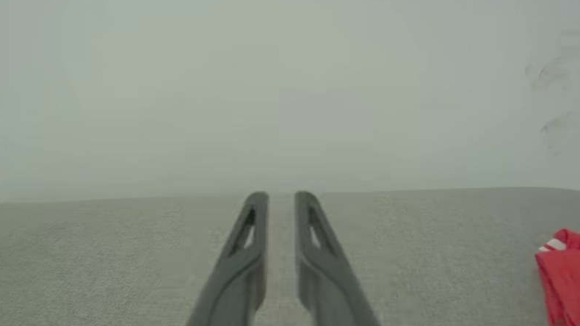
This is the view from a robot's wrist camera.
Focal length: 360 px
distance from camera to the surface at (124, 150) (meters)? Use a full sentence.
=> Along the camera's viewing axis, the surface at (124, 150) is 0.704 m out.
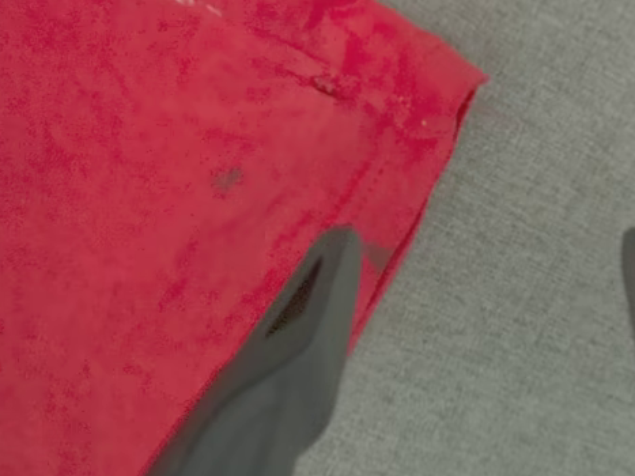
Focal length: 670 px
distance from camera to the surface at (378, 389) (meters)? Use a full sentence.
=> Along the camera's viewing axis, the surface at (378, 389) is 0.177 m out.
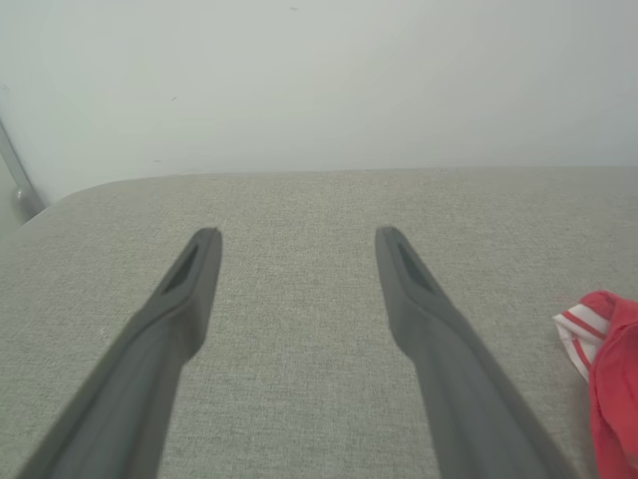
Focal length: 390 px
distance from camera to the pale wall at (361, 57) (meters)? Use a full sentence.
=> Along the camera's viewing axis, the pale wall at (361, 57) is 0.562 m out.
